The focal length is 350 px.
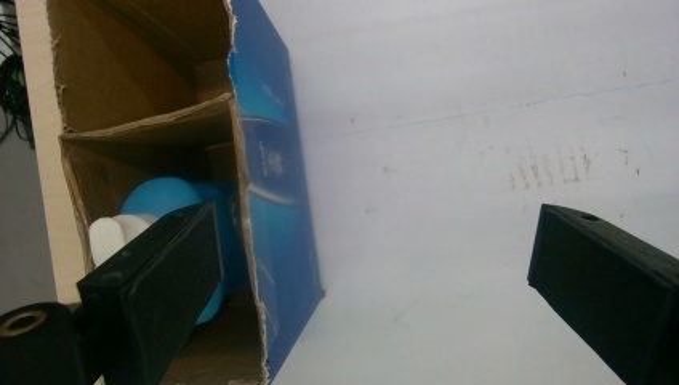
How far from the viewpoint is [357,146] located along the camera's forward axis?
1.058 feet

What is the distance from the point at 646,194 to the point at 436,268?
0.641ft

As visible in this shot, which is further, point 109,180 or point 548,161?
point 548,161

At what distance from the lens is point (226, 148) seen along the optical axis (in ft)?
1.074

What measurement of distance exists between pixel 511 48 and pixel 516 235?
0.169m

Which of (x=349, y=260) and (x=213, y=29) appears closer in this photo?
(x=213, y=29)

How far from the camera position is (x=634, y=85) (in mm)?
309

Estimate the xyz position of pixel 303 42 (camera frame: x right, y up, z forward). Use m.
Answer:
(-0.035, 0.144, 0.333)

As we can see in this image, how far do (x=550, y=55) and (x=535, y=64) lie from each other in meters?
0.015

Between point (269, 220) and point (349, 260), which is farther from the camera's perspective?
point (349, 260)

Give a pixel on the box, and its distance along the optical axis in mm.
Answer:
(274,183), 218 mm

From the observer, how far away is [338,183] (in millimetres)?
324

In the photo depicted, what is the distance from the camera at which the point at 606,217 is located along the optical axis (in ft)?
1.011

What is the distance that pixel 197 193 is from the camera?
18.2cm

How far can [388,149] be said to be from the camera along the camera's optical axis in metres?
0.320

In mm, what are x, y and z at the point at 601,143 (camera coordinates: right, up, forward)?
(235, 45, 310)

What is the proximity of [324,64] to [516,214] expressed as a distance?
0.739ft

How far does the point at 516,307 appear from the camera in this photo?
0.312 m
